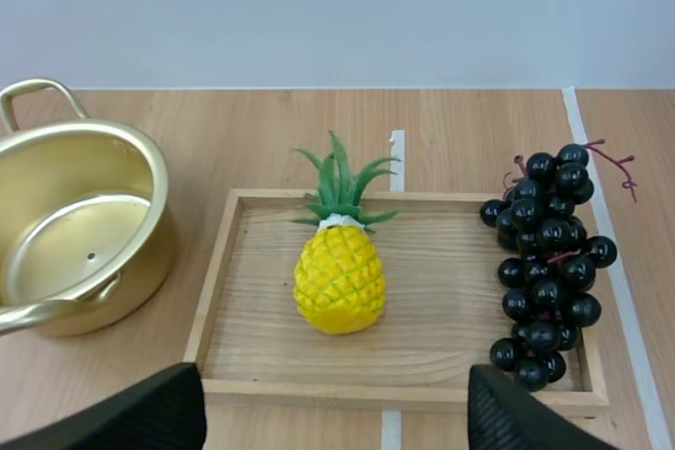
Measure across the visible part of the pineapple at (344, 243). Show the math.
Actual span ≈ 12.3 cm
Opposite edges: (342, 334), (347, 156)
Span in the image = √((347 - 342)² + (334 - 156)²) = 178 px
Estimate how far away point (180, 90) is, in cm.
47.4
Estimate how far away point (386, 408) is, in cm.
30.1
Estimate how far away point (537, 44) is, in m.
0.423
